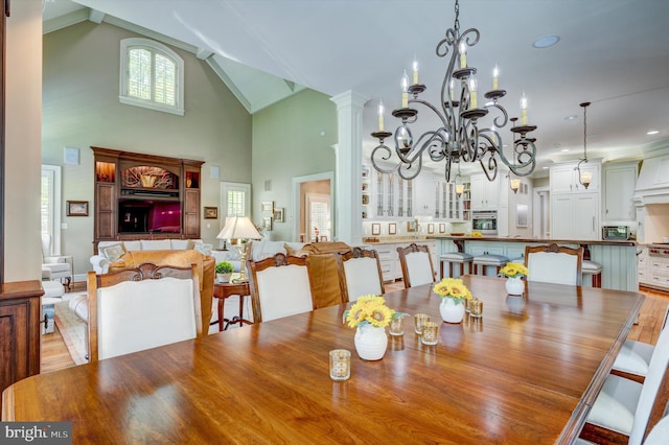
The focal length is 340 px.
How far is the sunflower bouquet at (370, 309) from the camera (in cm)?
118.3
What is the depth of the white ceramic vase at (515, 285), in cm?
224.0
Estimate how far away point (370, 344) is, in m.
1.176
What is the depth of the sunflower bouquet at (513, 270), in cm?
222.3
